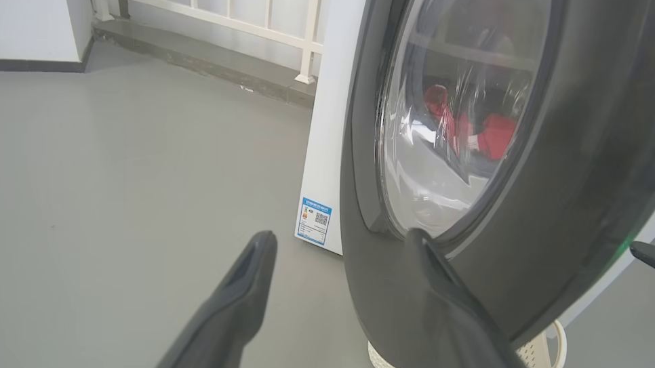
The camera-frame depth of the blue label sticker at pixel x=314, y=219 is 71.1cm.
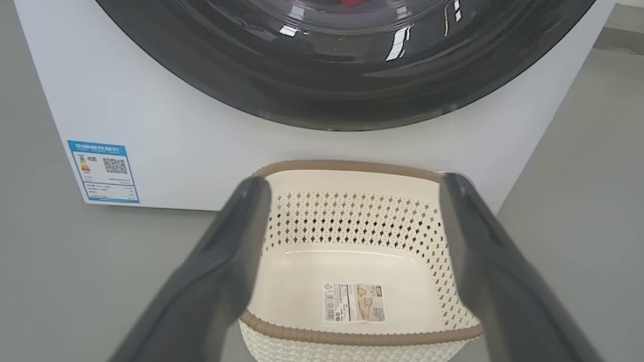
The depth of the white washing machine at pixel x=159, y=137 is 52.9cm.
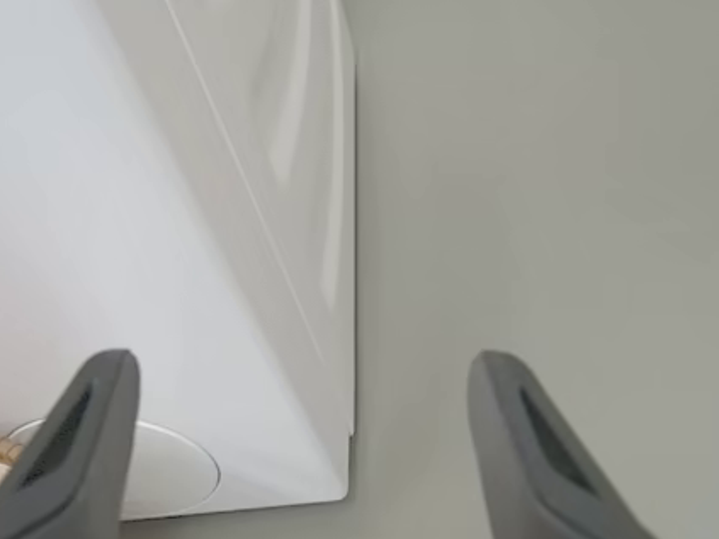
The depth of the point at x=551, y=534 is 8.3cm.
